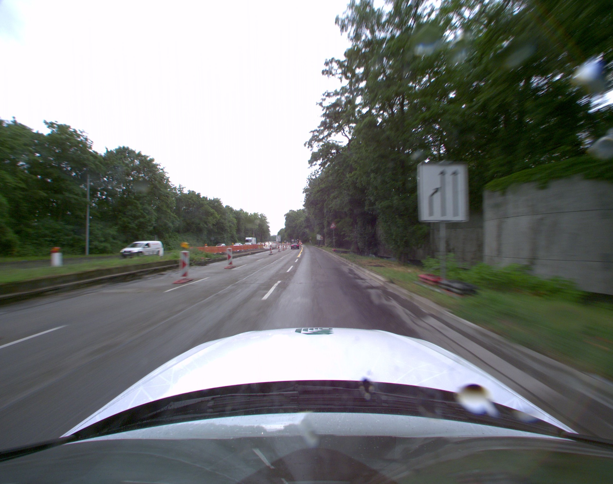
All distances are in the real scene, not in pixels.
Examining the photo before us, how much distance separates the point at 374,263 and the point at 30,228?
116 ft

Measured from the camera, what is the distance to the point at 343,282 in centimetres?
858

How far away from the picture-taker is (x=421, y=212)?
621 centimetres

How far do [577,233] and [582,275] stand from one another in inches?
51.0

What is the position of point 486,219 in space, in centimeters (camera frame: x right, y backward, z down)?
(772, -1007, -90)

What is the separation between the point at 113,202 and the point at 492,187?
46.9m

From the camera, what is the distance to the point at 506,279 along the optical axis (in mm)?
6197

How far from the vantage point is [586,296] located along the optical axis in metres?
6.51

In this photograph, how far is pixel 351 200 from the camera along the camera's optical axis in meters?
21.9

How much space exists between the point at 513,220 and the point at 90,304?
1375cm

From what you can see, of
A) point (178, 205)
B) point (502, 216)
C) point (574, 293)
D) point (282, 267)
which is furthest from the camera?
point (178, 205)

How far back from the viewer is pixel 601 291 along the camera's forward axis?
672 cm

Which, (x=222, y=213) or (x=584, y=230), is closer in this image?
(x=584, y=230)

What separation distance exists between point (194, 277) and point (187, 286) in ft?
7.32

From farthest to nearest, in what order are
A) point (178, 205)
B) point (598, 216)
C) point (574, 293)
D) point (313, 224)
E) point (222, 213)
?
point (313, 224)
point (222, 213)
point (178, 205)
point (598, 216)
point (574, 293)

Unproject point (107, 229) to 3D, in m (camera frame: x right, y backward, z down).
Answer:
(-27.14, -30.55, -1.43)

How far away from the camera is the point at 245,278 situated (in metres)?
10.0

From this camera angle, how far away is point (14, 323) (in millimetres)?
4676

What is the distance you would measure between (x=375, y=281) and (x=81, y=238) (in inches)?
1382

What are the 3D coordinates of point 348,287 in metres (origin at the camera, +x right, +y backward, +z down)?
(1.26, -7.62, 1.54)

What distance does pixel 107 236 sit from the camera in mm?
31851

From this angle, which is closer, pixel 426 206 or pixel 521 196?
pixel 426 206

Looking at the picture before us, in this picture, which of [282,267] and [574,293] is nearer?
[574,293]
